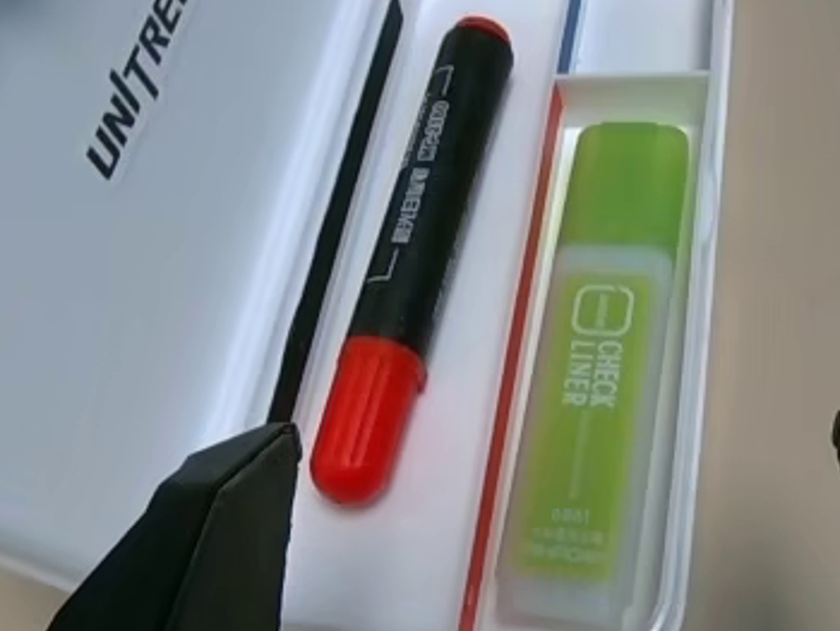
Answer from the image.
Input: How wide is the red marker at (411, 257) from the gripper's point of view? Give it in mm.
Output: ~16 millimeters
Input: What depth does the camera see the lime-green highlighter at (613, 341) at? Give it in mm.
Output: ~184 millimeters
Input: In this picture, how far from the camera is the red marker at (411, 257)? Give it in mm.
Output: ~203 millimeters
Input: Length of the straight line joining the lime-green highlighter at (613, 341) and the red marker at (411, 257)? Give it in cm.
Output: ~4.9 centimeters
